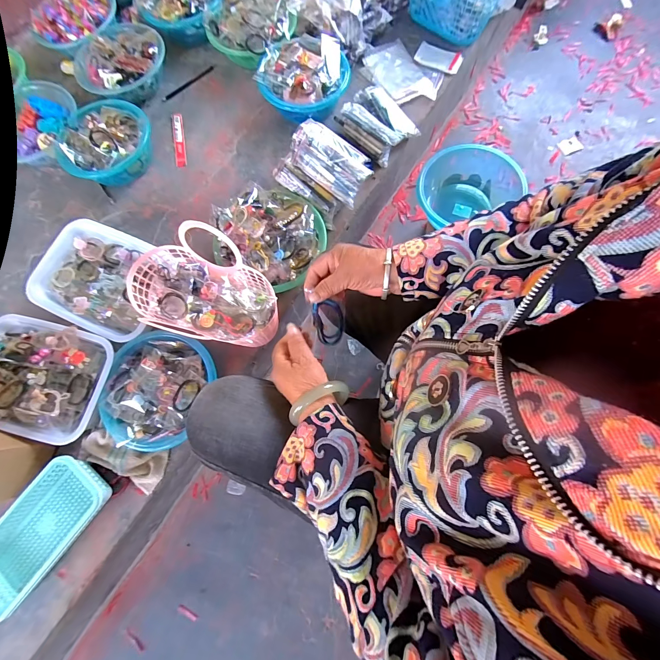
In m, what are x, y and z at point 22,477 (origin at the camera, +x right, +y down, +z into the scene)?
(-0.558, 0.269, 0.571)

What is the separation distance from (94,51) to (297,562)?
4.603 ft

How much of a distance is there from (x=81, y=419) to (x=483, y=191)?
101.1cm

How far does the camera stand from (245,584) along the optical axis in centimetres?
73.1

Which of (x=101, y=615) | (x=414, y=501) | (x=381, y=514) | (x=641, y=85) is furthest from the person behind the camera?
(x=641, y=85)

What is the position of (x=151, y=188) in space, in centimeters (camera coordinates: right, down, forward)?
(-45.4, -36.1, 80.1)

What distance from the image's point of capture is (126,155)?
29.33 inches

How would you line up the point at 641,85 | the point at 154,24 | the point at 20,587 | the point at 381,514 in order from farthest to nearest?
1. the point at 641,85
2. the point at 154,24
3. the point at 20,587
4. the point at 381,514

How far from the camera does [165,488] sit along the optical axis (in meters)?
0.662

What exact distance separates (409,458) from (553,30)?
1711mm

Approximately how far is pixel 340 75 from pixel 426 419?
928 mm

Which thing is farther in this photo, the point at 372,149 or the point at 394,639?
the point at 372,149

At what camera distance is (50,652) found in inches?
24.10

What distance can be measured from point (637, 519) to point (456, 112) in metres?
1.305

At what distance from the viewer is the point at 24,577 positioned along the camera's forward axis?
1.924 ft

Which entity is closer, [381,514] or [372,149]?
[381,514]

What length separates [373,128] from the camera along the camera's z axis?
76.0cm

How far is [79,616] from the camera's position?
646 millimetres

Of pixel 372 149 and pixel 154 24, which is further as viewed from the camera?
pixel 154 24

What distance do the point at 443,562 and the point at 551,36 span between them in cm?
173.1

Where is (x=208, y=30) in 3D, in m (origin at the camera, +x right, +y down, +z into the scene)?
(-0.328, -0.807, 0.848)

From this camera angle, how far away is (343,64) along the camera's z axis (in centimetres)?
81.8

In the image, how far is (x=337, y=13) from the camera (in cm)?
82.8
